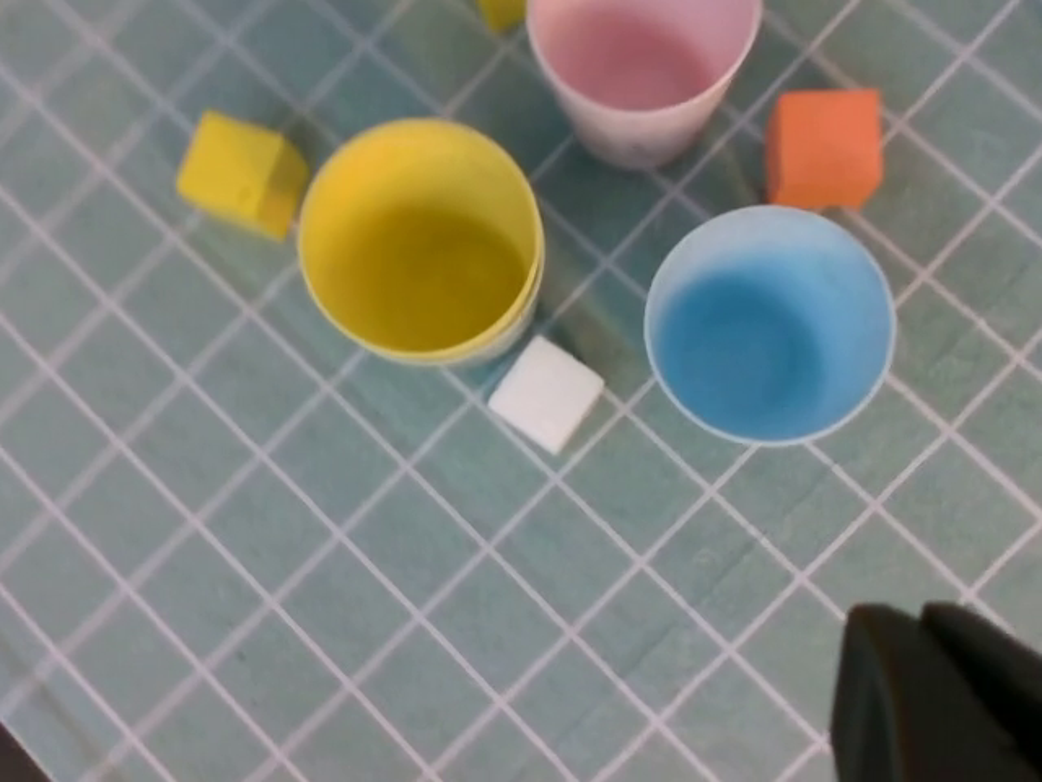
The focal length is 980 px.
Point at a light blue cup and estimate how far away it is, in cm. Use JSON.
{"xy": [772, 321], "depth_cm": 39.4}
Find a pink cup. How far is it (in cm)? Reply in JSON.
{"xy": [642, 72], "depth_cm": 40.7}
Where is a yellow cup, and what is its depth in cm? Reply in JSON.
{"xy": [420, 227], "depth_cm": 37.5}
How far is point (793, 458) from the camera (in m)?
0.40
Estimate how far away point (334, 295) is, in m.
0.33
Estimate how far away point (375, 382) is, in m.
0.41
